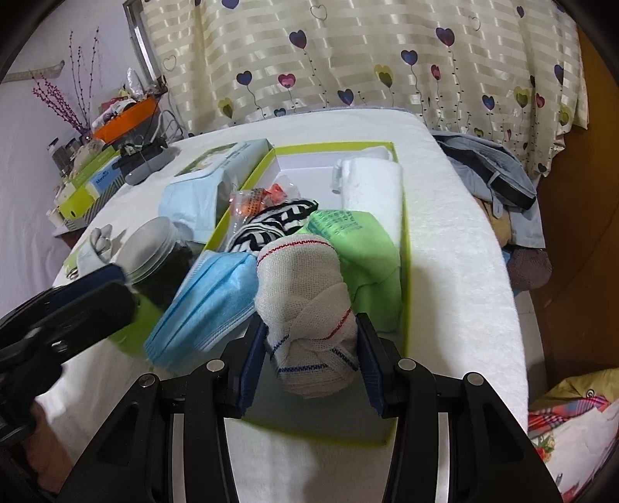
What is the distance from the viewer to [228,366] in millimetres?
77

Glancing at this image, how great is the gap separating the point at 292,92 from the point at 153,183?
0.463 meters

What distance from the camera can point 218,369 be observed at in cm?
7.4

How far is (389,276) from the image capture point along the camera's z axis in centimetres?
12.2

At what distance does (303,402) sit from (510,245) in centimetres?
61.5

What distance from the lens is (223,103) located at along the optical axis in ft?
1.877

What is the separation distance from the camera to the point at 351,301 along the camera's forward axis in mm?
125

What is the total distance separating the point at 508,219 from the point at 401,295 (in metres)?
0.514

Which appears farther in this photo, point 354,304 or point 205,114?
point 205,114

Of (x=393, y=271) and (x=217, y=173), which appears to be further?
(x=217, y=173)

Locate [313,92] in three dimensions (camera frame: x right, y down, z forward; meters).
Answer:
(0.017, -0.496, 0.584)

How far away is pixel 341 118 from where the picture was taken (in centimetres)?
40.0

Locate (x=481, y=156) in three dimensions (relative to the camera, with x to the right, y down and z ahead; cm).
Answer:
(40.2, -24.0, 40.6)

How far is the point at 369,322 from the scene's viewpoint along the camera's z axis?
0.341 feet

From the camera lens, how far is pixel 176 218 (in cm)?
20.6

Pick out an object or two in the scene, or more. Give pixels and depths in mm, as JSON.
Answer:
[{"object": "striped black-and-white cloth", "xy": [279, 221], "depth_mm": 176}, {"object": "mask", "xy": [209, 302], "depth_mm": 127}, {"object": "green-rimmed box", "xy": [404, 248], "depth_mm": 146}, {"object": "green packet", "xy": [360, 248], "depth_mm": 121}, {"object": "white towel roll", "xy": [373, 186], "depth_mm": 159}]

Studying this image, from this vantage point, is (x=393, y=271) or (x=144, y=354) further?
(x=144, y=354)

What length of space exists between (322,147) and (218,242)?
168 mm
